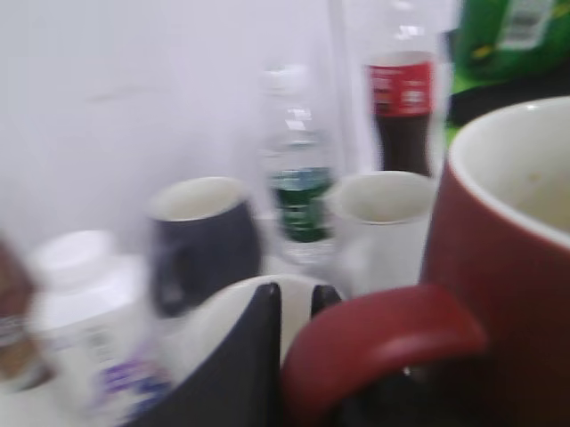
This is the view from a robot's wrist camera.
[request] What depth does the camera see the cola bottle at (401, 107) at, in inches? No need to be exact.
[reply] 16 inches
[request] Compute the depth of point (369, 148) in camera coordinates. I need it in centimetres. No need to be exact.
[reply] 58 centimetres
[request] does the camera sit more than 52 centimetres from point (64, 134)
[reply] no
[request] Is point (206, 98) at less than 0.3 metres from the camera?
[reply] no
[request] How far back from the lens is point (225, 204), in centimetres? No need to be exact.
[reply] 39 centimetres
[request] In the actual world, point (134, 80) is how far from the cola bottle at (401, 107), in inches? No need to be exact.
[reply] 9 inches
